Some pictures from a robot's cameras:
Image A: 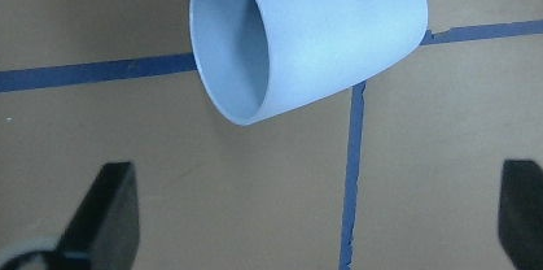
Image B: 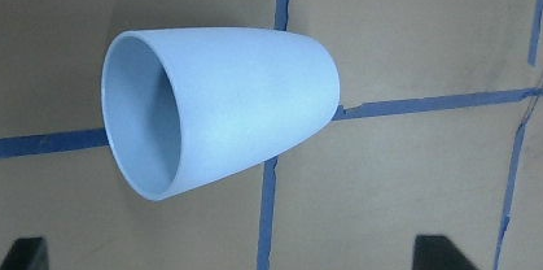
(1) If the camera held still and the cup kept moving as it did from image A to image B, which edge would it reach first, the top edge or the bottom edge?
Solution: The bottom edge.
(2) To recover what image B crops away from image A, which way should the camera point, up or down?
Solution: Down.
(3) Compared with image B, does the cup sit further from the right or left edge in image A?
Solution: Left.
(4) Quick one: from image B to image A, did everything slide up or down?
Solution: Up.
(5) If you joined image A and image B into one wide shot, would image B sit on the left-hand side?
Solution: No.
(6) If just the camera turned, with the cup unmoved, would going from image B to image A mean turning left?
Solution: Yes.
